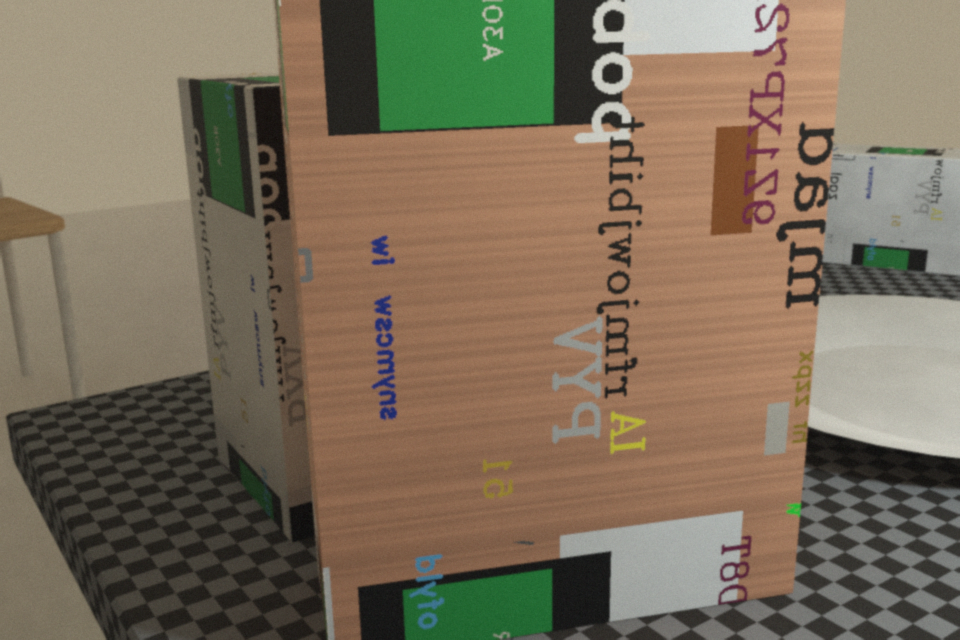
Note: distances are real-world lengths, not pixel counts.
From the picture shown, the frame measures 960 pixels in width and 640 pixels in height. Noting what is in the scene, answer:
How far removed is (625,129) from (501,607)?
6.15 inches

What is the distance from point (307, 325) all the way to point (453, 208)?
0.173 feet

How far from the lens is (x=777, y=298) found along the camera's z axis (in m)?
0.30

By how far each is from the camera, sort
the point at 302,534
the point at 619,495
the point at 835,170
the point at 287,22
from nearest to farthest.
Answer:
the point at 287,22 < the point at 619,495 < the point at 302,534 < the point at 835,170

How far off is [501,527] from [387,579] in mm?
39

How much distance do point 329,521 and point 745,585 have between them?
0.15 metres

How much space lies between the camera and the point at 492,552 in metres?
0.31

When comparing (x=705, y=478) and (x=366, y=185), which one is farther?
(x=705, y=478)

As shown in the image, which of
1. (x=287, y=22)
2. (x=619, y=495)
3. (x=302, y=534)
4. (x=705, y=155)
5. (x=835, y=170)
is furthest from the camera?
(x=835, y=170)

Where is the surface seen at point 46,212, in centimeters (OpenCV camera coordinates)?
(-96.5, -23.9, 214.6)

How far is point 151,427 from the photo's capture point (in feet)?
1.61

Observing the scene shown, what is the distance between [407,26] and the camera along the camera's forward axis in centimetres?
25.4

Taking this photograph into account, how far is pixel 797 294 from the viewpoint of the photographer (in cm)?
30.4

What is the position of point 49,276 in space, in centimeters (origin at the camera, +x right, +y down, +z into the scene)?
(-154.5, -15.6, 346.0)

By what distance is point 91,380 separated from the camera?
2435 mm

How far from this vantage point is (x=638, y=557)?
12.57 inches

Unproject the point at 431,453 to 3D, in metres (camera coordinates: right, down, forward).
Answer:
(-0.015, 0.040, 0.291)

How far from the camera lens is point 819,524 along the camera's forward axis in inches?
15.14

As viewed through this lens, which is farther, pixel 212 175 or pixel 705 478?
pixel 212 175

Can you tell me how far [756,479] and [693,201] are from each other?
99 millimetres

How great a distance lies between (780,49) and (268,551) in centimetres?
25.6

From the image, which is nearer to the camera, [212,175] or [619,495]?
[619,495]

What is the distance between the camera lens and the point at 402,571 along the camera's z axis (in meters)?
0.30
